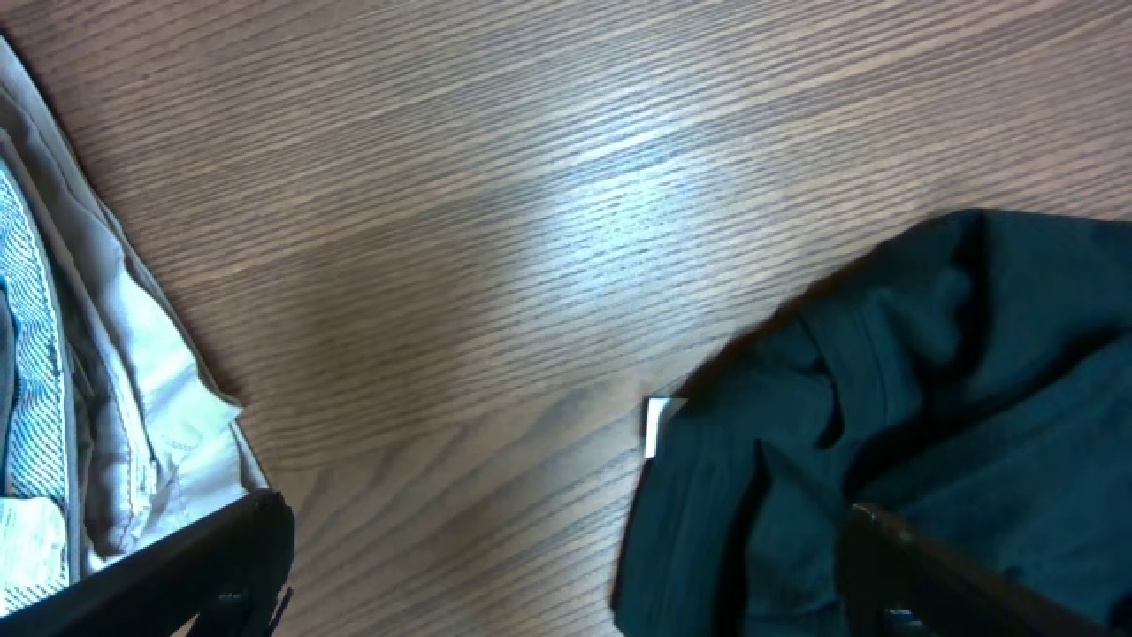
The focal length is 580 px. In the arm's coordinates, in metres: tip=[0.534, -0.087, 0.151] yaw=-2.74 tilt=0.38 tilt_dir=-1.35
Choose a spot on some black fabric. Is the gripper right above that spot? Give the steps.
Black fabric: pixel (929, 397)
Where the gripper would land: (540, 368)
Gap right in the picture ≈ 0.159 m
Gap up in the picture ≈ -0.008 m
Picture right, in the arm's axes = (cos(yaw), sin(yaw)) = (cos(-2.74), sin(-2.74)) = (-0.920, -0.391)
Picture up, in the arm's axes = (-sin(yaw), cos(yaw)) = (0.391, -0.920)
Move = gap right * picture right + gap up * picture up = 0.159 * (-0.920, -0.391) + (-0.008) * (0.391, -0.920) = (-0.149, -0.055) m
New position = tip + move = (0.534, -0.087) + (-0.149, -0.055) = (0.385, -0.142) m
Distance to move = sqrt((-0.149)^2 + (-0.055)^2) = 0.159 m
Lined up (within 0.02 m)? 0.159 >= 0.02, so no
